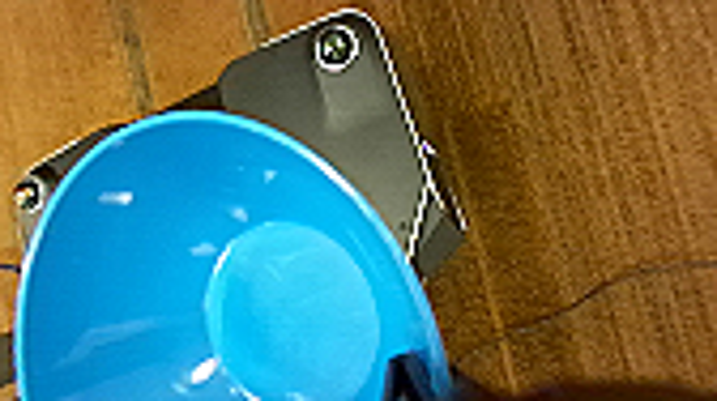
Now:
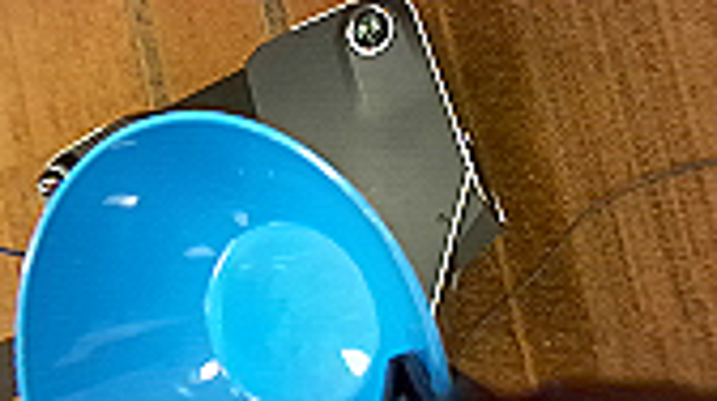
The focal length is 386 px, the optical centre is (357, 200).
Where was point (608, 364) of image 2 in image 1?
out of view
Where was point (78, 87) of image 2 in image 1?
hidden
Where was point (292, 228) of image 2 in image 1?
moved
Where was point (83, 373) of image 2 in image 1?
moved
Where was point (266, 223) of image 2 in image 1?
moved
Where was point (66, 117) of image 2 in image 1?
hidden
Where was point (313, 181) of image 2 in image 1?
moved
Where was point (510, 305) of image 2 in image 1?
out of view
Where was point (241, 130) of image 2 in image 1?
on the gripper
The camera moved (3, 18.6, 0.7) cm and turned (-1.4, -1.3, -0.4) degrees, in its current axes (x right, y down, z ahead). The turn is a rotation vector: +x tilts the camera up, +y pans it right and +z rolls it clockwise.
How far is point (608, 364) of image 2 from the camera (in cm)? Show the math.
Same point in image 1: out of view, so can't triangulate
Depth by eye ≈ 62.5 cm
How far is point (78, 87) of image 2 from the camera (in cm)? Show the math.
Same point in image 1: hidden, so can't triangulate
Depth by eye ≈ 94.4 cm
